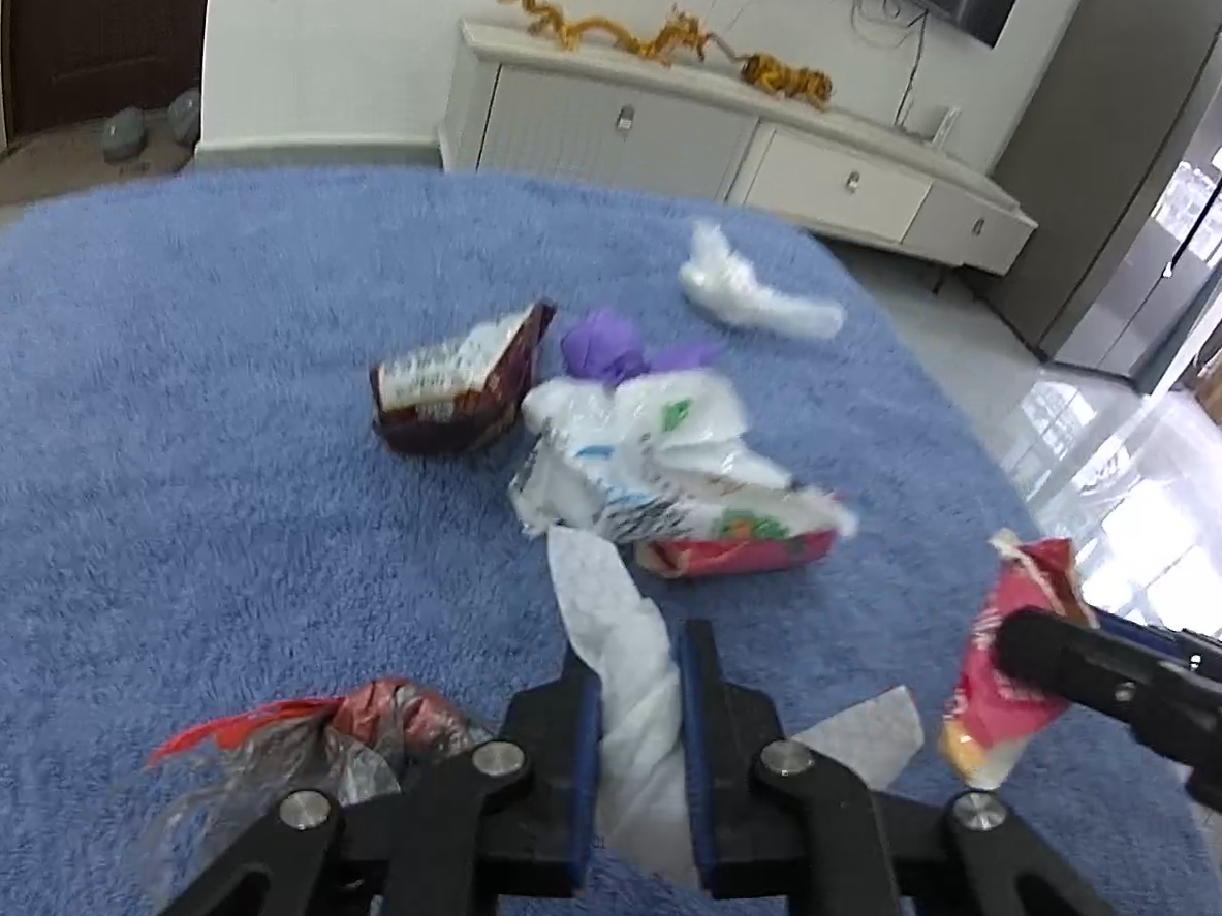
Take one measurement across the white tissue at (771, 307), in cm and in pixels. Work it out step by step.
True size: about 8.6 cm
Edge pixels: (691, 255), (819, 338)
Size in the image = sqrt((819 - 691)^2 + (338 - 255)^2) = 153 px
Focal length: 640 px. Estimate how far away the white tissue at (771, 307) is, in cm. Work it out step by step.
Depth = focal length * true size / size in the image = 640 * 8.6 / 153 = 36.0 cm
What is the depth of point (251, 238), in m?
0.281
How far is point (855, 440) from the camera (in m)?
0.309
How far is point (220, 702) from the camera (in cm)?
14.4
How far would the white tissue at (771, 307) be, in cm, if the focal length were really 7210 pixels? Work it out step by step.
Depth = focal length * true size / size in the image = 7210 * 8.6 / 153 = 405.3 cm
